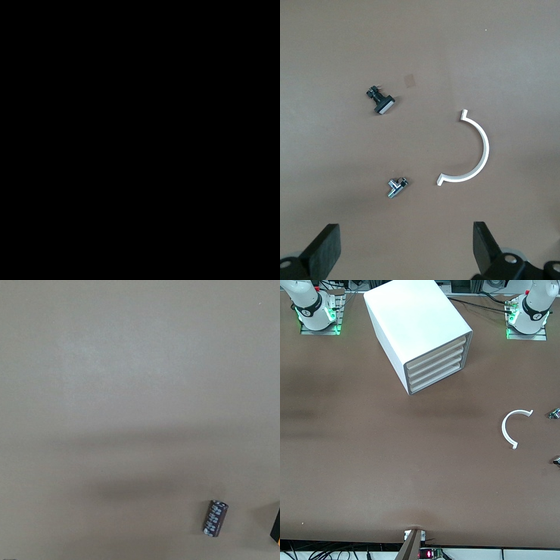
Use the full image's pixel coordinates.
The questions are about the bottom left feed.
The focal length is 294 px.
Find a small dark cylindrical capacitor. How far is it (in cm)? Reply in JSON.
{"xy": [215, 518], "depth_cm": 52.2}
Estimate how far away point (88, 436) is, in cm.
51.4
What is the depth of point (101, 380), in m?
0.49
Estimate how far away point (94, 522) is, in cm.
55.2
